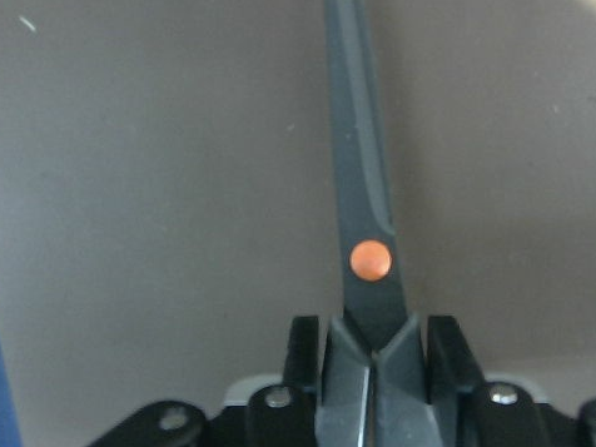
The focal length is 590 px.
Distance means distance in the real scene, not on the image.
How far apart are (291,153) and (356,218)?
0.092 ft

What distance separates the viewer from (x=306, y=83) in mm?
152

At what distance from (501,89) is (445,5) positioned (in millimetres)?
25

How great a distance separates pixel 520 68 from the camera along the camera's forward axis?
5.59 inches

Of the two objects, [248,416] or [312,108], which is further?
[312,108]

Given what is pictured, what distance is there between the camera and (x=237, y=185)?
0.161 meters

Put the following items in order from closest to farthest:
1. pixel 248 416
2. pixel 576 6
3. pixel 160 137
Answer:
pixel 248 416 → pixel 576 6 → pixel 160 137

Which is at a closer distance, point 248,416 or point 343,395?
point 248,416

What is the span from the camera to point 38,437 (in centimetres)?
19.1

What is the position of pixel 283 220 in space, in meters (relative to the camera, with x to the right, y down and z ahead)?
(-0.004, -0.001, 0.161)

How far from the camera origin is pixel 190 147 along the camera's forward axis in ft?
0.529

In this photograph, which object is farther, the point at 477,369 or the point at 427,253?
the point at 427,253

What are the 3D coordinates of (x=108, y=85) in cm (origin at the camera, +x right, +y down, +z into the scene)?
(-5.2, -3.8, 16.2)

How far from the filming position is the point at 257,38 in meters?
0.152

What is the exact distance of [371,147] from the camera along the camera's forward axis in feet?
0.455

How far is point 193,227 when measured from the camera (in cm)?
16.6

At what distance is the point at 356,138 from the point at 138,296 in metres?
0.081

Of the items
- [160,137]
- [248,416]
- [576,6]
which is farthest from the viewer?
[160,137]

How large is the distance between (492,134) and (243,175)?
67 millimetres

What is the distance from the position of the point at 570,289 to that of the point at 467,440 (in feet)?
0.198

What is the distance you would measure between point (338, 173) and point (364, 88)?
0.021 metres

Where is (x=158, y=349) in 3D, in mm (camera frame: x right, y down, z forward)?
(-41, 37, 176)

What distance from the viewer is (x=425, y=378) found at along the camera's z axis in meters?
0.141
